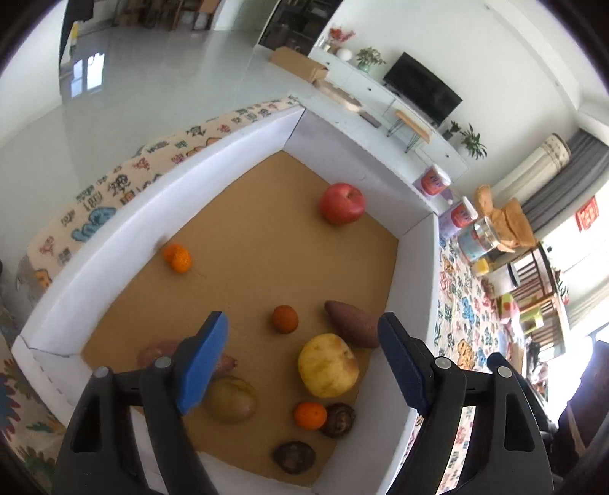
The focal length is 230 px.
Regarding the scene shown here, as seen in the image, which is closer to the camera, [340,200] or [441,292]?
[340,200]

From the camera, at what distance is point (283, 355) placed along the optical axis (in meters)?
0.242

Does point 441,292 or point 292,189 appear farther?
point 441,292

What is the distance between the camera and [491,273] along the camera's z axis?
22.21 inches

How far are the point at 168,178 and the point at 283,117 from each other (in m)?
0.202

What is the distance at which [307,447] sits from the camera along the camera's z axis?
179 mm

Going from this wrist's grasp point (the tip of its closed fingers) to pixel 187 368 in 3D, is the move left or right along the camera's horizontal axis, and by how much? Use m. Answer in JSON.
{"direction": "left", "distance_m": 0.039}

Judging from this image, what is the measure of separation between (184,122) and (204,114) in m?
0.173

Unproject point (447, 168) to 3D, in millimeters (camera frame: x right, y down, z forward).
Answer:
(1766, -1013, 2312)

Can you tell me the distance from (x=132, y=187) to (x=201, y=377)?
0.296 meters

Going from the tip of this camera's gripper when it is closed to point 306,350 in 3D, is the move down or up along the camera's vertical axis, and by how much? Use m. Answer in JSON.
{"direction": "down", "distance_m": 0.061}

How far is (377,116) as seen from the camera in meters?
2.331

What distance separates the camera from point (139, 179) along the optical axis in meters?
0.261

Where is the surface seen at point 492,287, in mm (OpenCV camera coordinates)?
(603, 113, 554)

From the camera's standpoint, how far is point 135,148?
962 millimetres

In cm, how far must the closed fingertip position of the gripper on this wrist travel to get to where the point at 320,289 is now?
17.7

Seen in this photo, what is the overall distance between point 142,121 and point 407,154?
252.5cm

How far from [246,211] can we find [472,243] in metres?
0.587

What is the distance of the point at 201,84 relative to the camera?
1448 mm

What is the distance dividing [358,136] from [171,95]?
1644 mm

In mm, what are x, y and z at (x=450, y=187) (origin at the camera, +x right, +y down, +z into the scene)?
(1899, -817, 2486)

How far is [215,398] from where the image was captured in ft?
0.532

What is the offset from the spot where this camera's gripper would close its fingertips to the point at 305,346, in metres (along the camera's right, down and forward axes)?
(0.005, 0.060, 0.092)

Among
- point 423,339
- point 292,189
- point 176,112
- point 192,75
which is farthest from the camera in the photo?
point 192,75

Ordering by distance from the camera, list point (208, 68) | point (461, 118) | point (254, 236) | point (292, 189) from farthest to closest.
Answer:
point (461, 118), point (208, 68), point (292, 189), point (254, 236)

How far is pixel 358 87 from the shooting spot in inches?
86.76

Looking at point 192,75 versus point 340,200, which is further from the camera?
point 192,75
